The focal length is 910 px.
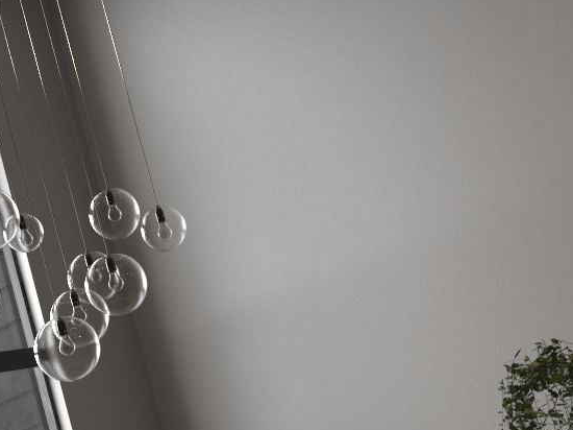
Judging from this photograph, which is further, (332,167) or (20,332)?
(20,332)

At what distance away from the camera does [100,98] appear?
8.60 meters

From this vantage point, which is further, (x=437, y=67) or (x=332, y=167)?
(x=332, y=167)

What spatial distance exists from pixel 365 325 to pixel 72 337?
146 inches

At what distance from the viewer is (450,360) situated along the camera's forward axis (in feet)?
20.1

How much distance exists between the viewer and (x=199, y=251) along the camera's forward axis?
775 centimetres

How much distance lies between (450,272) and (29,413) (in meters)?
3.78

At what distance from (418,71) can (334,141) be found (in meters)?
0.79

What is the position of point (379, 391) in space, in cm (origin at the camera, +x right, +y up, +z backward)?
(68, -125, -651)

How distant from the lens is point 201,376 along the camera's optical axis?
7.77 m

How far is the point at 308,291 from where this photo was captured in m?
6.95

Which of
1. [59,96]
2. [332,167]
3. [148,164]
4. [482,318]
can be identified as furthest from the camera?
[59,96]

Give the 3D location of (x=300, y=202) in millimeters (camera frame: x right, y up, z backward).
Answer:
(102, 80, -7003)

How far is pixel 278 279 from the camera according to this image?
7.15 m

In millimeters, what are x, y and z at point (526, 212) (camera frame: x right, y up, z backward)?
(1450, -2, -5794)

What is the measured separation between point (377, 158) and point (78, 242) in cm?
309

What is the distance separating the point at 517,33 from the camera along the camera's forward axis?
5869 mm

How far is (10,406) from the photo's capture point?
7.44 metres

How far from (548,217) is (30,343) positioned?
444 cm

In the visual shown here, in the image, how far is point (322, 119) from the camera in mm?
6859

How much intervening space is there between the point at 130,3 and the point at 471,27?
11.0 feet

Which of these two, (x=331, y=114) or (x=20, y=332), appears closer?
(x=331, y=114)

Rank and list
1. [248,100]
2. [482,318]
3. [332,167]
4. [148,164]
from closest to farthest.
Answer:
[482,318]
[332,167]
[248,100]
[148,164]
